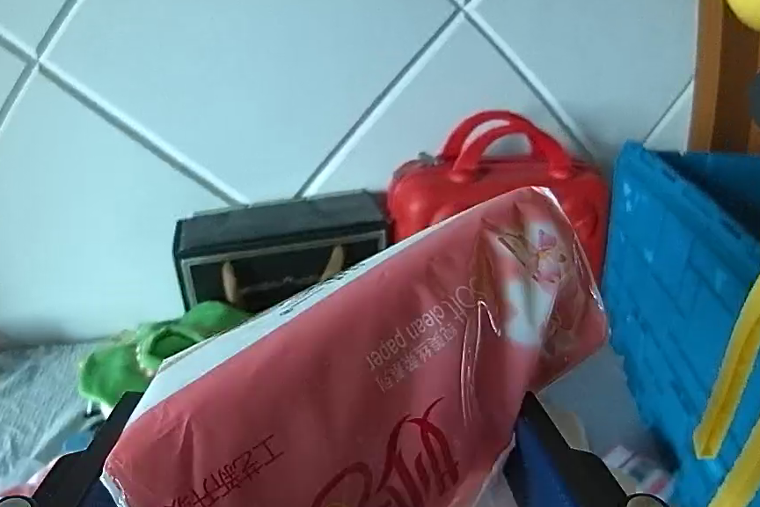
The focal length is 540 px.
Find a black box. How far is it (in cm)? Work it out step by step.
Pixel: (244, 257)
Endpoints: (177, 270), (386, 239)
Apparent span = sqrt((386 - 177)**2 + (270 - 239)**2) = 211 px
Physical span ~ 26.1 cm
Depth = focal length * physical span / apparent span = 540 * 26.1 / 211 = 66.8 cm
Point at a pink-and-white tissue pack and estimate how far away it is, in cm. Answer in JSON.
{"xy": [298, 448], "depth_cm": 8.3}
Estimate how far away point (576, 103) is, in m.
0.78
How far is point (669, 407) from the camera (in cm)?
40.5
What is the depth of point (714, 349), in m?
0.34
